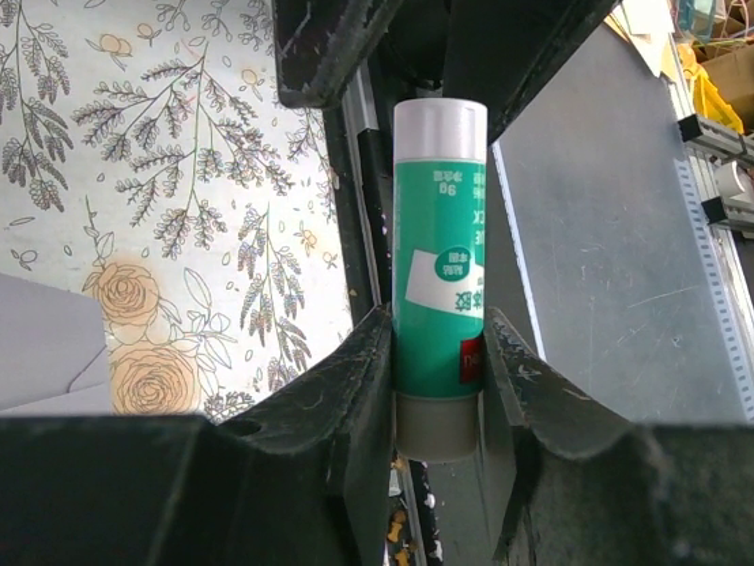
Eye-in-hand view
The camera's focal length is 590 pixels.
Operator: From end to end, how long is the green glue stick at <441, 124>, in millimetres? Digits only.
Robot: 73
